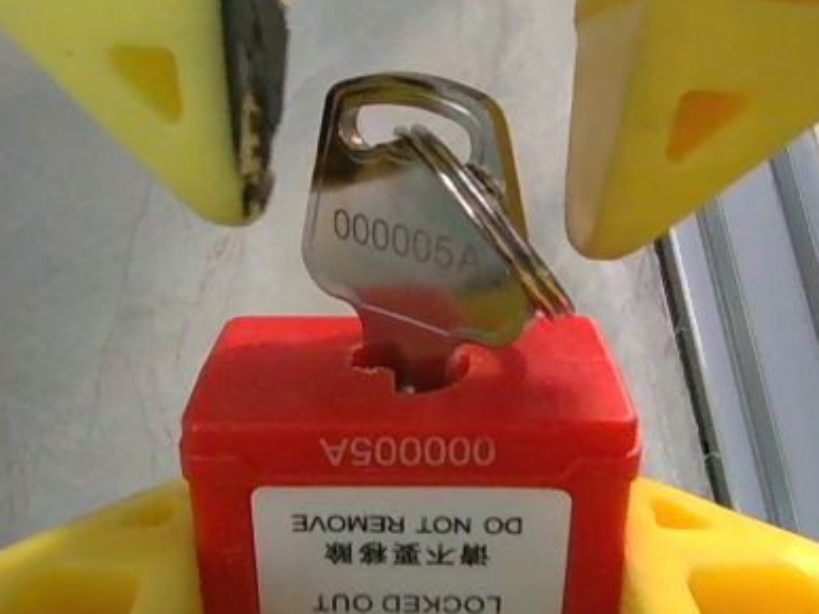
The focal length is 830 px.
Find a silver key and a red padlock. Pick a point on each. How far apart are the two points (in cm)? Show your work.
Silver key: pixel (398, 244), depth ≈ 7.1 cm
Red padlock: pixel (409, 509), depth ≈ 6.8 cm
Offset in the image plane ≈ 2.2 cm
Depth offset = 7.1 - 6.8 = 0.3 cm
Distance = √(offset in the image plane² + depth offset²) = √(2.2² + 0.3²) = 2.2 cm
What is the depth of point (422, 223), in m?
0.069
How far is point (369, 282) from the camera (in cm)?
7.3
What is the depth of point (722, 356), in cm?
27.2
